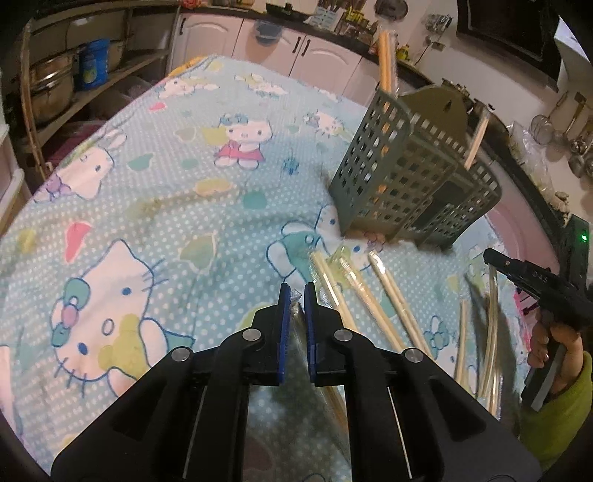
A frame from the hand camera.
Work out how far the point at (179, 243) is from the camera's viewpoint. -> 141 mm.
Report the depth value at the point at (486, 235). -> 371 mm.
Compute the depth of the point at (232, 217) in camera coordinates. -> 169 mm.
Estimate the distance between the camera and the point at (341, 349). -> 70 mm.
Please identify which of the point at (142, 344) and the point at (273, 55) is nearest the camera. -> The point at (142, 344).
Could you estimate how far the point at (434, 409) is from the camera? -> 40 mm.
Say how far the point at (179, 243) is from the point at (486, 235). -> 544 mm.
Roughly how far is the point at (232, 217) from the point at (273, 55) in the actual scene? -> 1474 mm.
